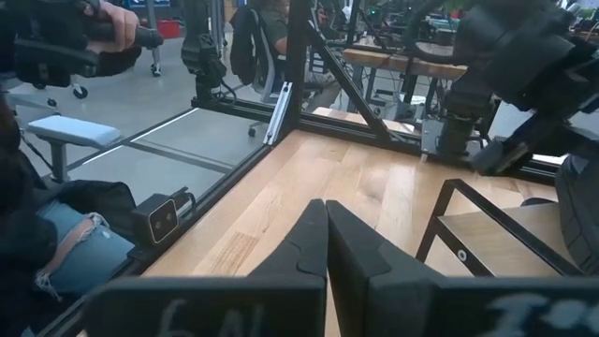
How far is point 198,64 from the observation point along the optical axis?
2.423ft

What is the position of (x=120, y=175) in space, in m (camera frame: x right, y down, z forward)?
(-1.229, 0.059, 2.076)

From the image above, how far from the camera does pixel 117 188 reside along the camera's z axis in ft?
2.748

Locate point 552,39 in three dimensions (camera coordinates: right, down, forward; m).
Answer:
(0.174, -0.087, 0.205)

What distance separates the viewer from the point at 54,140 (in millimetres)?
869

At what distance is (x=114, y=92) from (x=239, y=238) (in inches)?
155.89

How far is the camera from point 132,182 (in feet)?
6.606

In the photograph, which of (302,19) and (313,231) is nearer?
(313,231)

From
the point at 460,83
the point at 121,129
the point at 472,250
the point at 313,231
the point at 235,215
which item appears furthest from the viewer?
the point at 121,129

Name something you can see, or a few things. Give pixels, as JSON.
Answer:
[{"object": "person", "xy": [38, 233]}]

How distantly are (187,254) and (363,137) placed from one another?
45.5 centimetres

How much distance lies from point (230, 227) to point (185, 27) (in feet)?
1.855

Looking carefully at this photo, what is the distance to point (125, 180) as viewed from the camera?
80.02 inches

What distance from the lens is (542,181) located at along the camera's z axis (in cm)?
59.4

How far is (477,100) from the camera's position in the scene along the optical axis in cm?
55.2

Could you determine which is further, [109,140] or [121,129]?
[121,129]

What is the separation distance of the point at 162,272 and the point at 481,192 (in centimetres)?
53.2

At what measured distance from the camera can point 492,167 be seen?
265 mm
